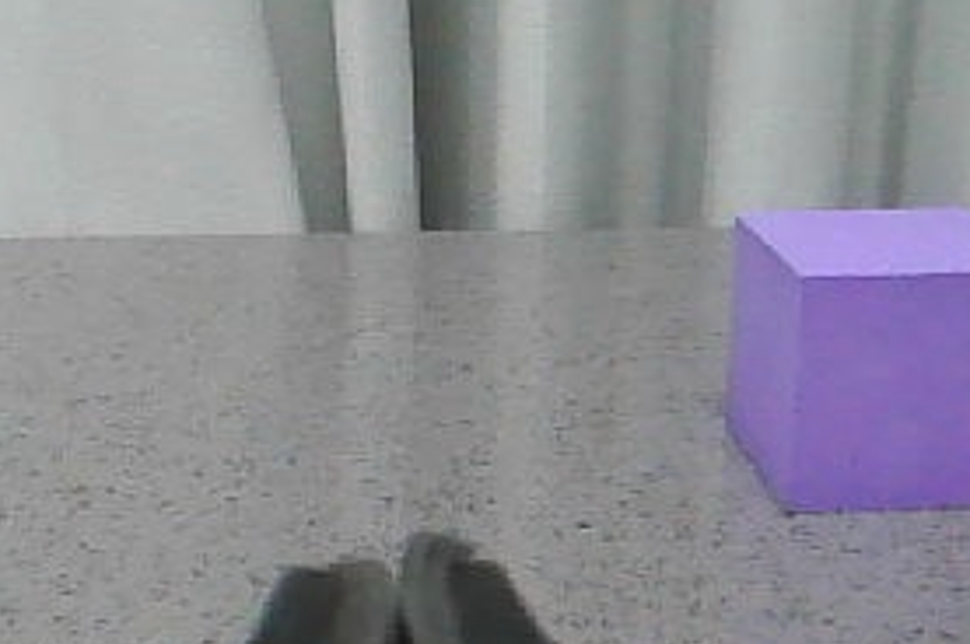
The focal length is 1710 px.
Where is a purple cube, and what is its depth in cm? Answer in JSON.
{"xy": [894, 330], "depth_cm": 40.0}
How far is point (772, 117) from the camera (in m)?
0.67
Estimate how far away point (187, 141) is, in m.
0.66
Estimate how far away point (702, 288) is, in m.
0.59
